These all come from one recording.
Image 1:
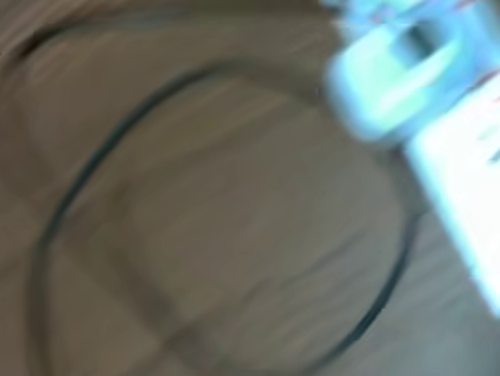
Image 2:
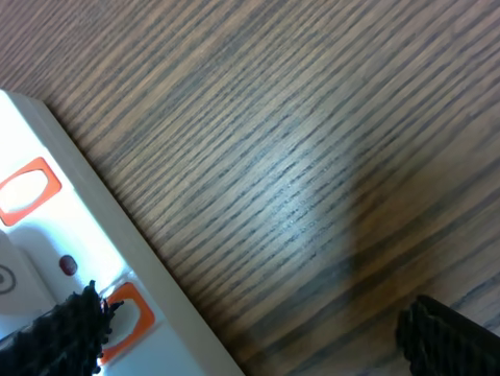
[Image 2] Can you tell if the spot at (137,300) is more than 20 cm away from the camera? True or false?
False.
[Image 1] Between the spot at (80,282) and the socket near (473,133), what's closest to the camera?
Going with the socket near (473,133).
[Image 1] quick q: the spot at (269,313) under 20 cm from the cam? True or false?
False.
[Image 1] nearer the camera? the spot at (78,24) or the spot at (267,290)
The spot at (267,290), it seems.
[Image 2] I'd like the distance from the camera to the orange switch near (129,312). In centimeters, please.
Close to 10.7 cm.
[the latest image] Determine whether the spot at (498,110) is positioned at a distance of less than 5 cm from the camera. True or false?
False.
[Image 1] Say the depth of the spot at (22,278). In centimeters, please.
About 46.8 cm from the camera.
